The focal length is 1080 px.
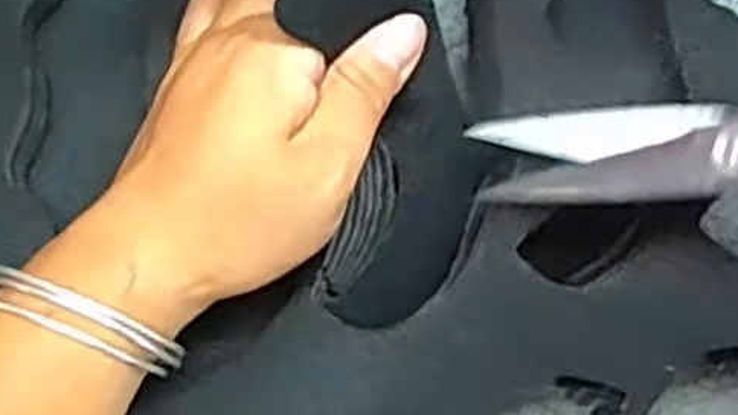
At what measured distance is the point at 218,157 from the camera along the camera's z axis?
0.32m

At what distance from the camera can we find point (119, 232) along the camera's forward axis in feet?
1.05

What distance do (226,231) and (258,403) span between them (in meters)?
0.06

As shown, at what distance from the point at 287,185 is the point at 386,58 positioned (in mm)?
53

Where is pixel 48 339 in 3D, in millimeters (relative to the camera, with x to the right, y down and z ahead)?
(-91, 37, 308)

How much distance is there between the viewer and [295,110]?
318 mm

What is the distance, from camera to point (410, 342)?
347 mm

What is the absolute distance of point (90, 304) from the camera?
0.31 metres

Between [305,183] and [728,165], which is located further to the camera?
[305,183]

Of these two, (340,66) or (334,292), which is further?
(334,292)

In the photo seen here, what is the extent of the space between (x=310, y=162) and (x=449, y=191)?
0.07 meters

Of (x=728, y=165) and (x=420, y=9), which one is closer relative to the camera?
(x=728, y=165)

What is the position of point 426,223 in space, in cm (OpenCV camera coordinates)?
(2.0, 0.5, 37.1)

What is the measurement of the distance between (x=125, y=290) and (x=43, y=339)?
0.086ft

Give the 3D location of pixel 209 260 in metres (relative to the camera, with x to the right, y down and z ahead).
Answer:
(-0.047, 0.015, 0.319)

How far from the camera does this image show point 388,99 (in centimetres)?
33.7

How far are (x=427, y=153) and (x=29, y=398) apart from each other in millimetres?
147

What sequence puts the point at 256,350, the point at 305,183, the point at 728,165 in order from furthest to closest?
the point at 256,350, the point at 305,183, the point at 728,165

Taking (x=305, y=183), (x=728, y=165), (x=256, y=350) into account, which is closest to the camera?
(x=728, y=165)

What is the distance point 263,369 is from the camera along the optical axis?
353 millimetres

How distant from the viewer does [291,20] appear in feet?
1.02

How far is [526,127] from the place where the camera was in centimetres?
33.4

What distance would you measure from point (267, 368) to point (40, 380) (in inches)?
2.96
